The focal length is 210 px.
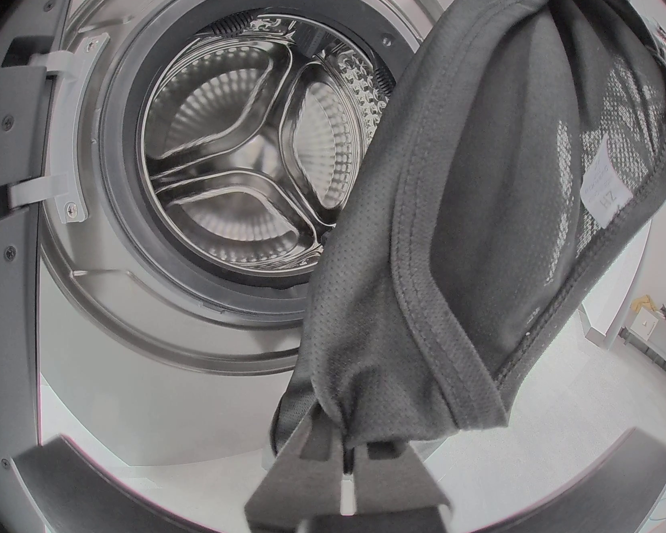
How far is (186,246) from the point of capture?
0.600 ft

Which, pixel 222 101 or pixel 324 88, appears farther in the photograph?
pixel 324 88

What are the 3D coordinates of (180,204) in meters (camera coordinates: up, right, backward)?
(0.121, -0.297, -0.346)

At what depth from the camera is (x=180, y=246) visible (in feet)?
0.565

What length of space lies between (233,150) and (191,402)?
403mm

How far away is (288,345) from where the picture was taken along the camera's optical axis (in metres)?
0.223

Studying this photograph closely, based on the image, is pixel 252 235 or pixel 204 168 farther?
pixel 252 235

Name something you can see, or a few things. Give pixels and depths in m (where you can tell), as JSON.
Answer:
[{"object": "garment", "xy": [456, 244]}, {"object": "drum", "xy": [239, 148], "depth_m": 0.343}]

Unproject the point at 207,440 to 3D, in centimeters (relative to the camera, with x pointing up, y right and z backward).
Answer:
(-24.7, -18.3, -21.5)

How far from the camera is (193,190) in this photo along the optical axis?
0.346 metres

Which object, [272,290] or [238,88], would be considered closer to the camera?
[272,290]

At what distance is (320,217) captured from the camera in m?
0.517

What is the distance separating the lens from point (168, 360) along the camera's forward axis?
0.501 feet

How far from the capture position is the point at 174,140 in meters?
0.290

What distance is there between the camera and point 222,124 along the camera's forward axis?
314mm

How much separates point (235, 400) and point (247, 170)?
0.388 metres

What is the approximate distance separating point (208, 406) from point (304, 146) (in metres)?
0.485

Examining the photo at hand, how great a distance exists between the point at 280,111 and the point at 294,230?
26.1 cm
